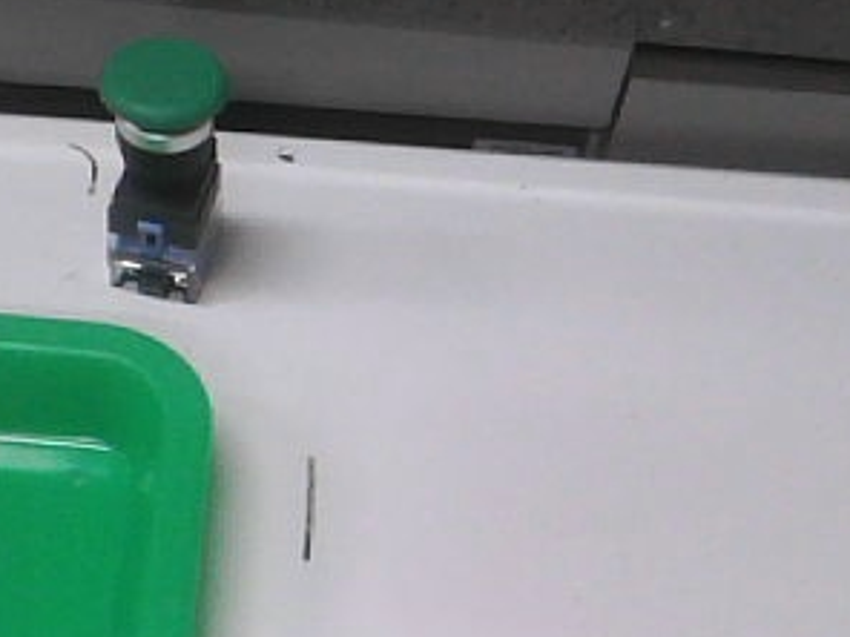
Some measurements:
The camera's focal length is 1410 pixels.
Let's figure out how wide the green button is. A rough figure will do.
About 37 mm
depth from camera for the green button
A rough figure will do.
About 414 mm
